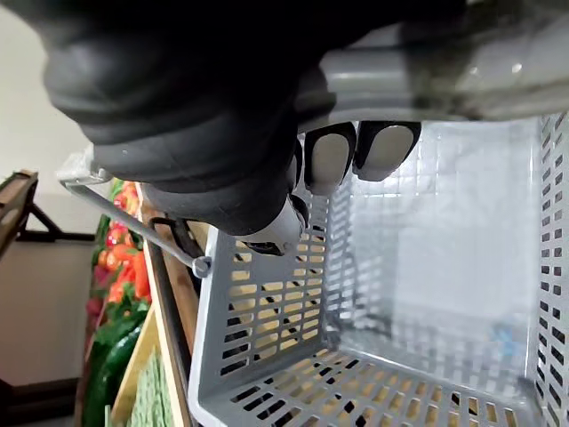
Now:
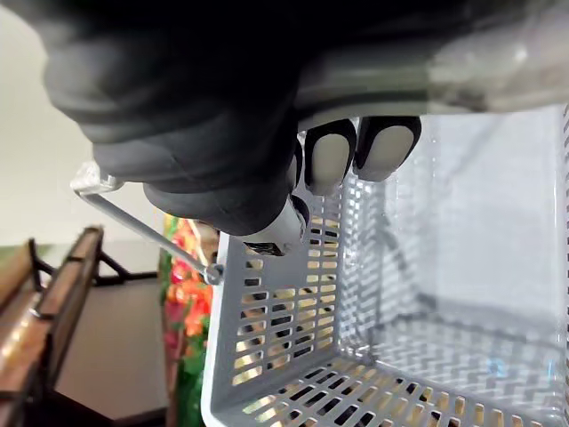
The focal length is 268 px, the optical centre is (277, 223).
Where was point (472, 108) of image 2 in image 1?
on the gripper
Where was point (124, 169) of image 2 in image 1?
on the gripper
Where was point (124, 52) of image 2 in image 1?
on the gripper
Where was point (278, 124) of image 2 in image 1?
on the gripper
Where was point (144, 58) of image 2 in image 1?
on the gripper
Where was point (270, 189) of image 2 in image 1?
on the gripper
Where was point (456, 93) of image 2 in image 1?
on the gripper
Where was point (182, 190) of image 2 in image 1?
on the gripper
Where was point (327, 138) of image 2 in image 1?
on the gripper
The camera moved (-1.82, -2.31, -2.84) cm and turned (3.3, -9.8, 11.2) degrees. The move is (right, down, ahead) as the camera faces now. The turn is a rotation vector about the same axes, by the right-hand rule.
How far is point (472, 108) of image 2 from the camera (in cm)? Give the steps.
In image 1: it moves with the camera, so can't triangulate
Depth by eye ≈ 6.6 cm
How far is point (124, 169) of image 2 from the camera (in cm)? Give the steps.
In image 1: it moves with the camera, so can't triangulate
Depth by eye ≈ 6.1 cm
